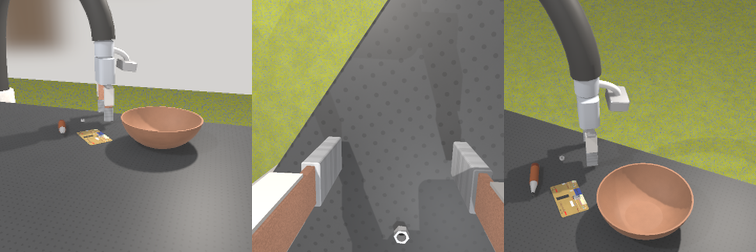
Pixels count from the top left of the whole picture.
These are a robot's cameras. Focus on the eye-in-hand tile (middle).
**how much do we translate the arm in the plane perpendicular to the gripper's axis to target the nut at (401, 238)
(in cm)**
0.3 cm to the right / 6.7 cm down.

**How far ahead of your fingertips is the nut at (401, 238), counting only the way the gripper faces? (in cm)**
0.6 cm.

